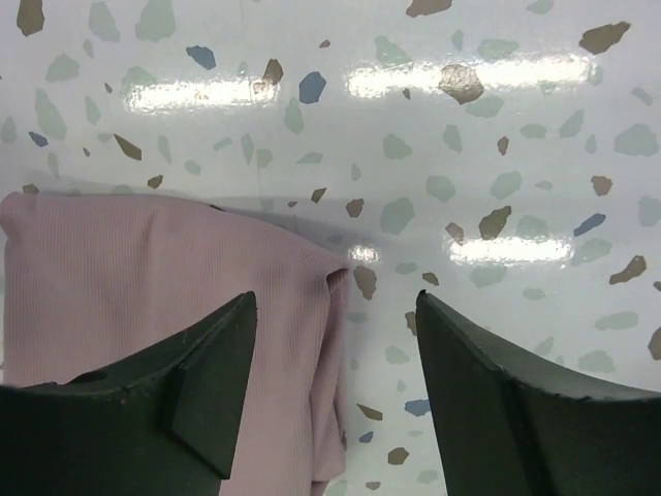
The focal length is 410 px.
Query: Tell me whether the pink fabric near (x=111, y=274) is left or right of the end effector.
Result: left
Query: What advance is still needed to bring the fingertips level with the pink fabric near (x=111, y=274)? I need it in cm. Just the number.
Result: 5.3
